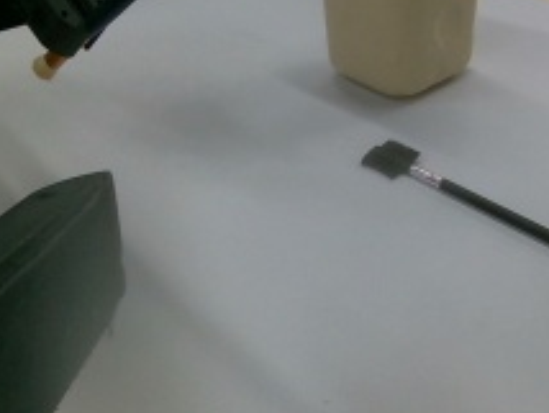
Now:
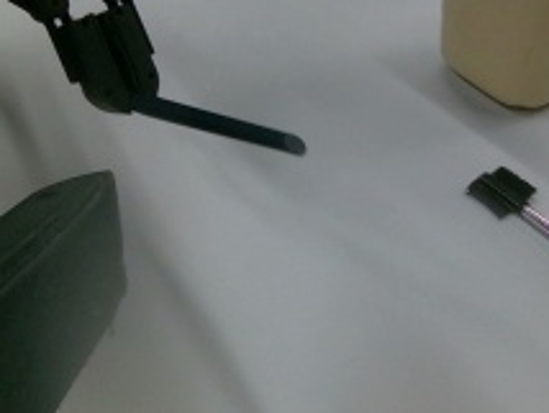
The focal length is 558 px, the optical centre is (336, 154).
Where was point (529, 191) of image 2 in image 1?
[414, 154]
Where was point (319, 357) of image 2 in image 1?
[243, 304]
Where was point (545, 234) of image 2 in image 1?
[430, 185]
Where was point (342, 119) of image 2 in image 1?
[248, 123]
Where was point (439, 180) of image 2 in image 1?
[337, 157]
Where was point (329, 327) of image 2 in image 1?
[250, 280]
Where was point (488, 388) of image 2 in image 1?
[393, 302]
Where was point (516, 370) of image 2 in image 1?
[415, 285]
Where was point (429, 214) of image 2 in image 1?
[331, 184]
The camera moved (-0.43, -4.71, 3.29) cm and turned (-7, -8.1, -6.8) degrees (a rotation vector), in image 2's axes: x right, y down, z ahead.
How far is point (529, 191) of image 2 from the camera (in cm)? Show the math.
Match in image 1: (414, 154)
Lens distortion: small
With the camera's turn undone = (414, 154) rotated by (7, 8.1, 6.8) degrees = (501, 99)
Parallax in y = 99 - 191 = -92 px
Pixels from centre = 99 - 154 = -55 px
Depth = (focal length * move down - pixels from centre * move ahead) / parallax = (558 * (-4.71) - (-55) * 3.29) / (-92) = (-2628.18 - (-180.95)) / (-92) = -2447.23 / (-92) = 26.6 cm
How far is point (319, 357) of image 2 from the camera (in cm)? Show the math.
Match in image 1: (243, 304)
Lens distortion: small
With the camera's turn undone = (243, 304) rotated by (7, 8.1, 6.8) degrees = (311, 224)
Parallax in y = 224 - 357 = -133 px
Pixels from centre = 224 - 154 = 70 px
Depth = (focal length * move down - pixels from centre * move ahead) / parallax = (558 * (-4.71) - 70 * 3.29) / (-133) = (-2628.18 - 230.3) / (-133) = -2858.48 / (-133) = 21.5 cm
